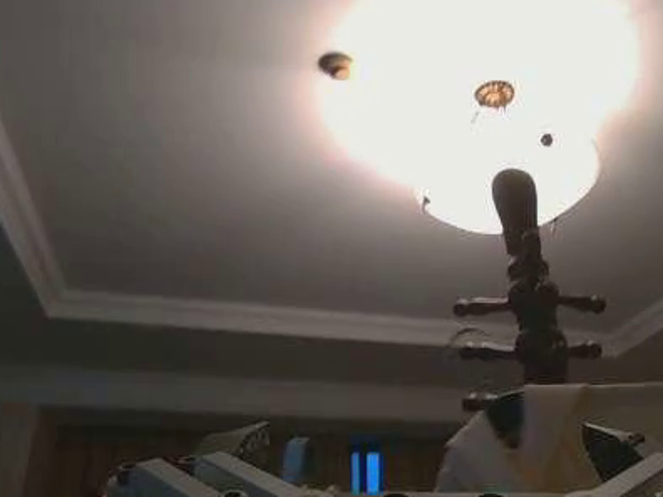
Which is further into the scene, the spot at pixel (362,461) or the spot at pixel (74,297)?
The spot at pixel (362,461) is further away.
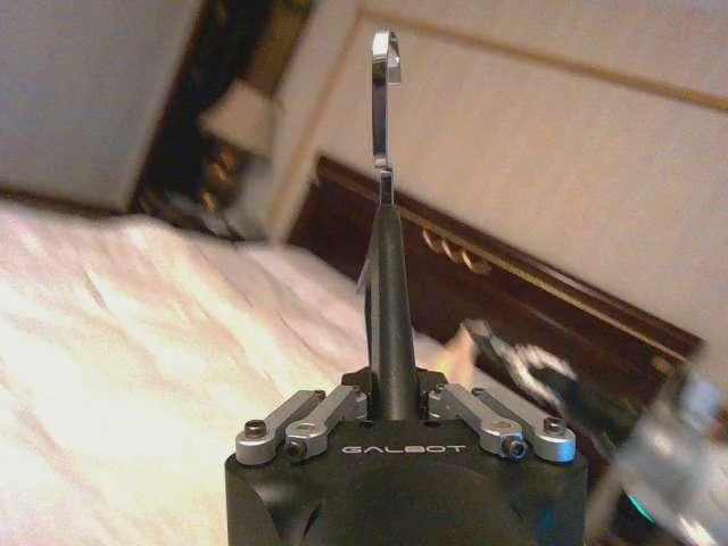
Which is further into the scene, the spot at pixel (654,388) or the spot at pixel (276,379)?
The spot at pixel (654,388) is further away.
